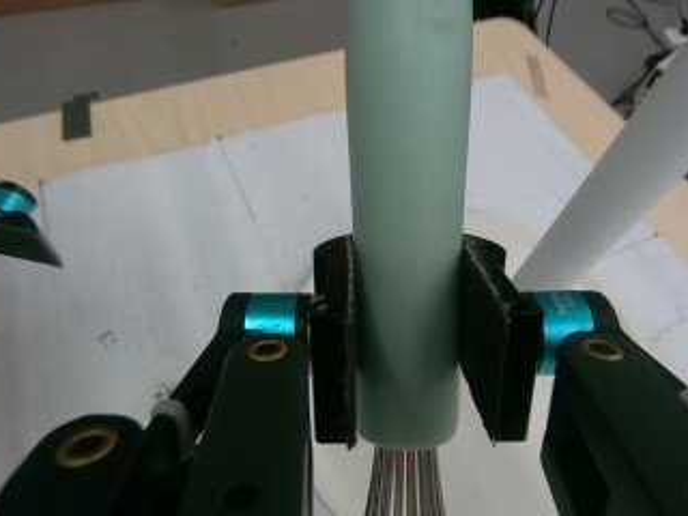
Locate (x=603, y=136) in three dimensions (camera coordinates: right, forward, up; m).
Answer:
(0.229, 0.404, 0.107)

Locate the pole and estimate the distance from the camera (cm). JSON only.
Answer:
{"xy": [654, 151], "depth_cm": 11.0}

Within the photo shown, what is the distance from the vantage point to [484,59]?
459 mm

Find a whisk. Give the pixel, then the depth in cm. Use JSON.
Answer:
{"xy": [409, 194], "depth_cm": 8.6}

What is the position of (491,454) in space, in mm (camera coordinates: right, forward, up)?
(73, 228, -97)

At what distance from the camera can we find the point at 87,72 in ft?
4.71

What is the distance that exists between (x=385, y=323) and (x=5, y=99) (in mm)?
1660

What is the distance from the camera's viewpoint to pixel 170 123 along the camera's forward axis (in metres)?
0.39

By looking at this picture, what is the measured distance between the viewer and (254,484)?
1.83 inches

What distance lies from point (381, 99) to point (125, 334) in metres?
0.23

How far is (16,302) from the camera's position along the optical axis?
0.27 metres

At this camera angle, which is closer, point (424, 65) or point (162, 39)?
point (424, 65)

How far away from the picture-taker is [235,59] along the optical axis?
1.50 meters

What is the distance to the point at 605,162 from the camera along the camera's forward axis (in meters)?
0.13

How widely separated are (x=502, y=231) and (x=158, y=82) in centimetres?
139.9

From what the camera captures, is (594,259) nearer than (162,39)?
Yes

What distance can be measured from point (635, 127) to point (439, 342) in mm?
75

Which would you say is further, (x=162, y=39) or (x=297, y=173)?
(x=162, y=39)

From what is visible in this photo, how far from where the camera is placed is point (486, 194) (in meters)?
0.34
